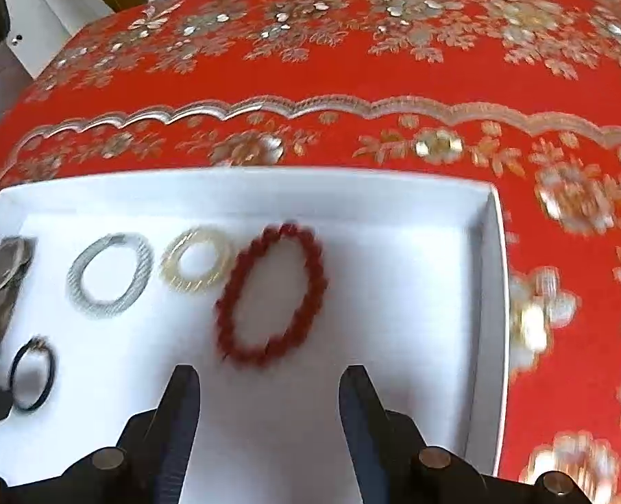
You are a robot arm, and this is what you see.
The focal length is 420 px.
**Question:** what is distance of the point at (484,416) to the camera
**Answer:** 142 mm

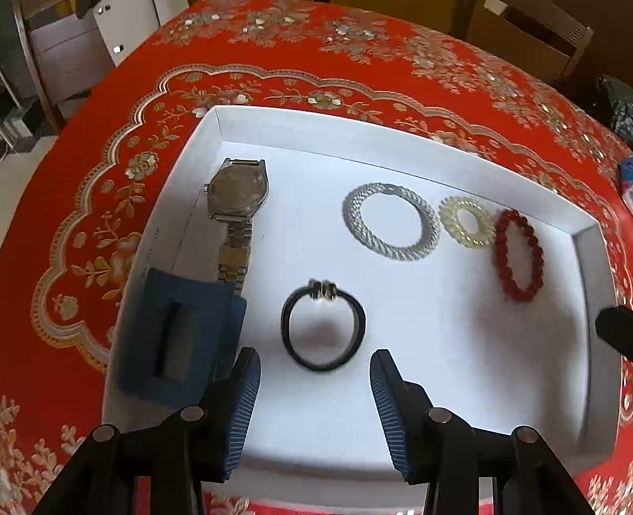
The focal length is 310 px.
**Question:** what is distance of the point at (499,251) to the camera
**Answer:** 190 mm

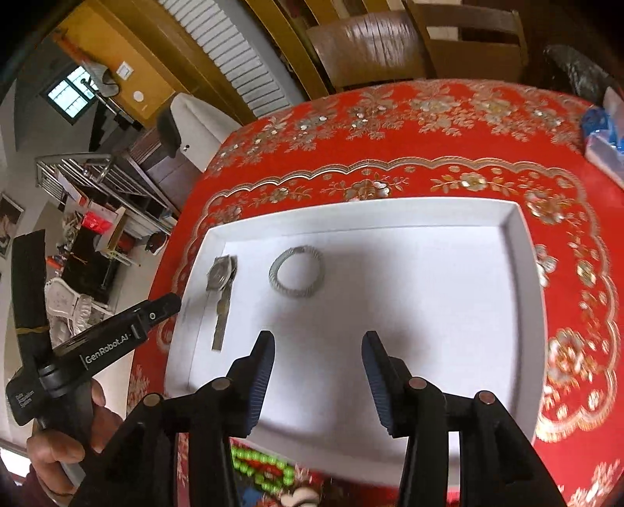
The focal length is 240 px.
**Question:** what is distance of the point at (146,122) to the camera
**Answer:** 783 mm

